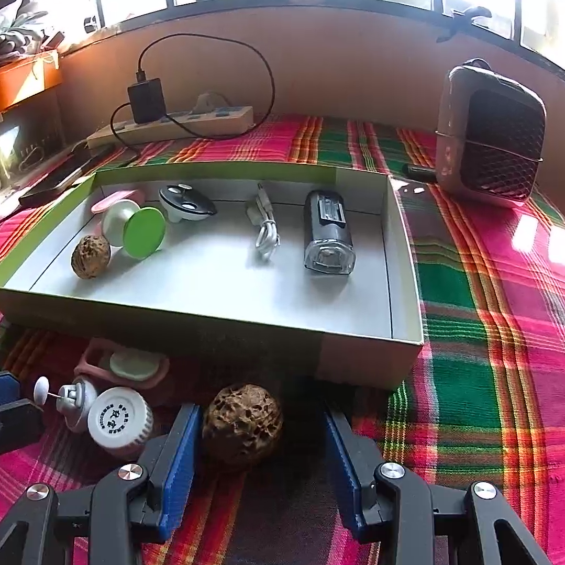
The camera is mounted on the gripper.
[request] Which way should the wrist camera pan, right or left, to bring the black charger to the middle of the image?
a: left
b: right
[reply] a: left
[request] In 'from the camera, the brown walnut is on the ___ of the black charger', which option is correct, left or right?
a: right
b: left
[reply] a: right
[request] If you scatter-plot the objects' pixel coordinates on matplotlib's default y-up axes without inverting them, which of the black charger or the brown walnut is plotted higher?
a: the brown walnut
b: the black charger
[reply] a: the brown walnut
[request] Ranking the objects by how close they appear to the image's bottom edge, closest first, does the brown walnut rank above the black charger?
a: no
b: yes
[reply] b: yes
